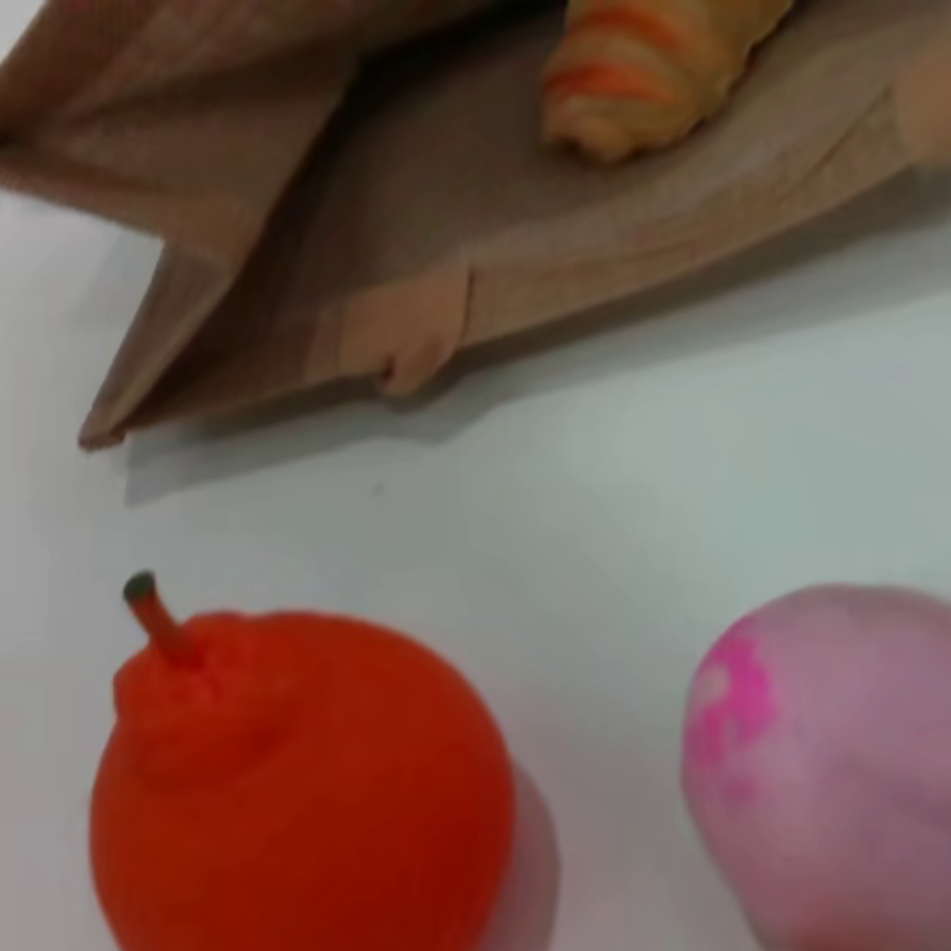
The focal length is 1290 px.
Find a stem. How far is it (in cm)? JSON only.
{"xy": [167, 635], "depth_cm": 22.1}
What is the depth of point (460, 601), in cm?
30.7
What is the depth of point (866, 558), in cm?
27.7
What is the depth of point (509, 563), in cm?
30.8
